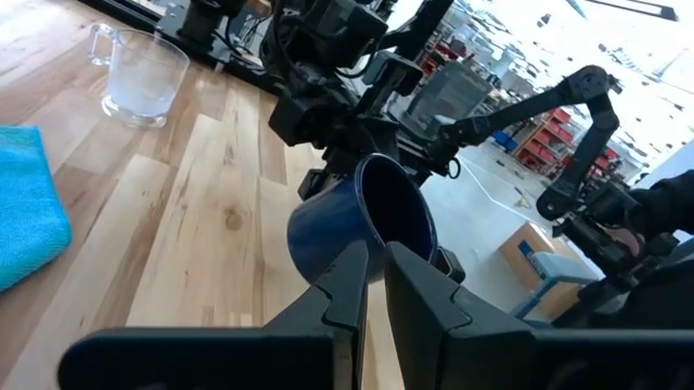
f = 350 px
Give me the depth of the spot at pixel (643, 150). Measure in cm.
Around 426.8 cm.

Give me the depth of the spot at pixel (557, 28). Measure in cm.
Around 445.0 cm.

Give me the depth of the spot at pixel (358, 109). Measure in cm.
Around 35.8 cm.

